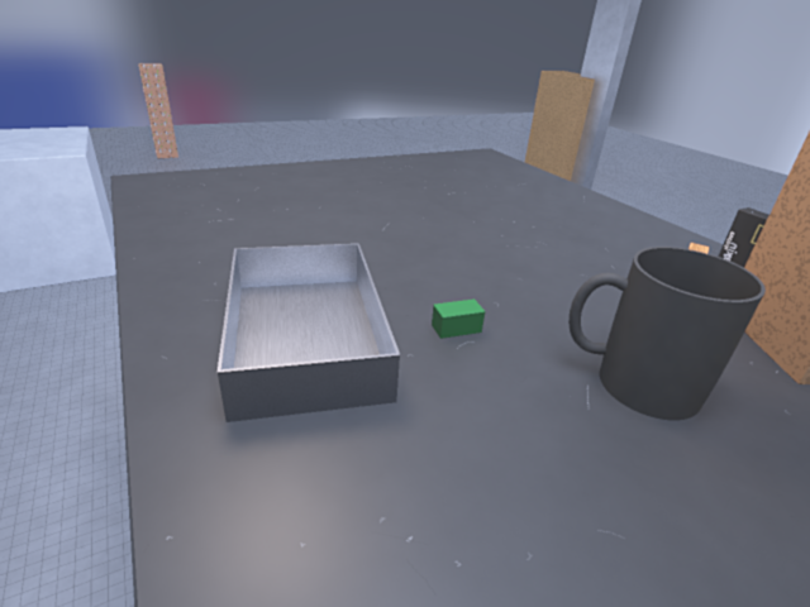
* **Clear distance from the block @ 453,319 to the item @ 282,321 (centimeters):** 5.8
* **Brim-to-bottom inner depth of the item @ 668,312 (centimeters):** 10.9
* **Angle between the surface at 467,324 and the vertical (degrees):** 0
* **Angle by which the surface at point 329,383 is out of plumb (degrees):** 0
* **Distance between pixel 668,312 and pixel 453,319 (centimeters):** 17.9
